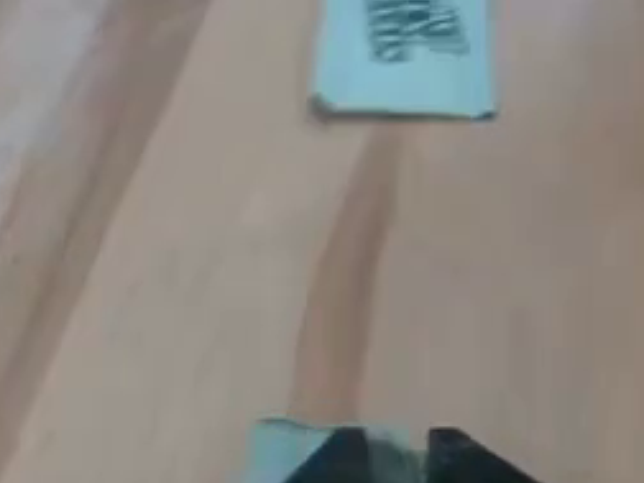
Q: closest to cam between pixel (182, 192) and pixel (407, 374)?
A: Pixel (407, 374) is closer to the camera.
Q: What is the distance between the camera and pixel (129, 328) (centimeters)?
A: That's 10 cm.
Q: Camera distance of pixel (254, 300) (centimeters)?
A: Depth: 11 cm.
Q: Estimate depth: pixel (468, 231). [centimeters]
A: About 11 cm from the camera.
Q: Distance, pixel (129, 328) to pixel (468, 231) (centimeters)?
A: Somewhere around 5 cm.
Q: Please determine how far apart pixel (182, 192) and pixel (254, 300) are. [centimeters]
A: roughly 2 cm
